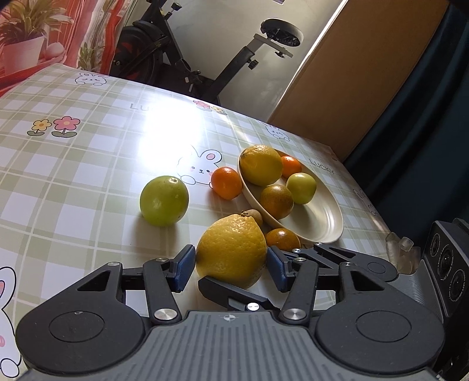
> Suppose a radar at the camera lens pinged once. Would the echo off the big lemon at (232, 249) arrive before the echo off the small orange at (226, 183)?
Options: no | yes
yes
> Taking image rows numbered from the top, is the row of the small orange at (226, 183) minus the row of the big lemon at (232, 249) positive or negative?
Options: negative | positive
negative
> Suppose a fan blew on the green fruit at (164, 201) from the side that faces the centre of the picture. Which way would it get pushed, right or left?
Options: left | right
left
